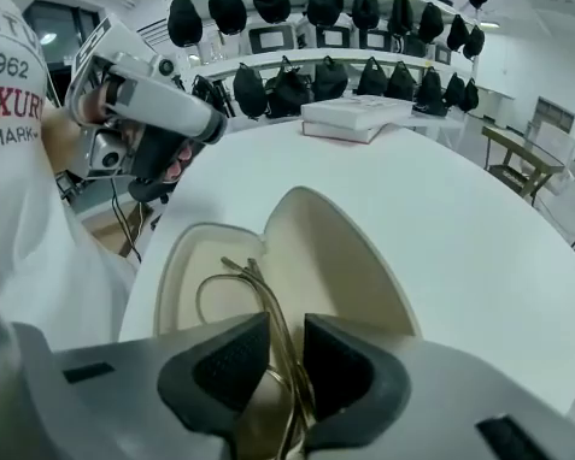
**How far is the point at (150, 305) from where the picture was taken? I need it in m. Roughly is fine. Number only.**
0.15

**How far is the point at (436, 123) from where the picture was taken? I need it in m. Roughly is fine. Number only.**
1.01

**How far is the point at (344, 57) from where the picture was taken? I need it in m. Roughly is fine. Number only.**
0.66

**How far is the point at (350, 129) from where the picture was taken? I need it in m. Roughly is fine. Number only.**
0.31

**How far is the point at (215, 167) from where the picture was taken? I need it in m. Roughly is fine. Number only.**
0.35

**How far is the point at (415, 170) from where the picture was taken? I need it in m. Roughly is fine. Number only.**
0.26

